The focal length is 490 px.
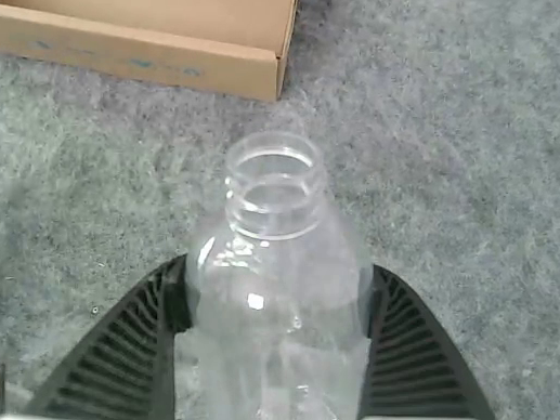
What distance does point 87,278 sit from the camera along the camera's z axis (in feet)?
0.787

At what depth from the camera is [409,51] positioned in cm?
25.7

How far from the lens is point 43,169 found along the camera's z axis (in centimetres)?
24.5

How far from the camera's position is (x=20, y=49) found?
238 mm

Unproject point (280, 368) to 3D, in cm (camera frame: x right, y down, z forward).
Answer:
(0.0, 4.4, 13.8)

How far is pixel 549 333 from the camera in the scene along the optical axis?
0.806 ft

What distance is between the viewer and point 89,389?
3.43 inches

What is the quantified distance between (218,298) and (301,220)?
30mm

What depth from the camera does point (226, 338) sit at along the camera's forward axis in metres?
0.134

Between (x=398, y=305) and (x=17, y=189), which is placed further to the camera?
(x=17, y=189)

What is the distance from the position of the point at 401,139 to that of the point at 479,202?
0.169 ft

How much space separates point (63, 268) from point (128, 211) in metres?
0.041

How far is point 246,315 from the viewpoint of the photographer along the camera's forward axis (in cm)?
13.0

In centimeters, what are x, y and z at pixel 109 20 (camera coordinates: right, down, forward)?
(-9.1, -10.1, 25.9)

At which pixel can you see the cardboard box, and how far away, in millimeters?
[140, 52], 214 millimeters

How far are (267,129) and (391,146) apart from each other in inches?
2.55

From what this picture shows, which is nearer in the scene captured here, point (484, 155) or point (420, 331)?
point (420, 331)

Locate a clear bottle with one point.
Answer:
[272,197]

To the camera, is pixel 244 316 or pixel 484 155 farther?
pixel 484 155
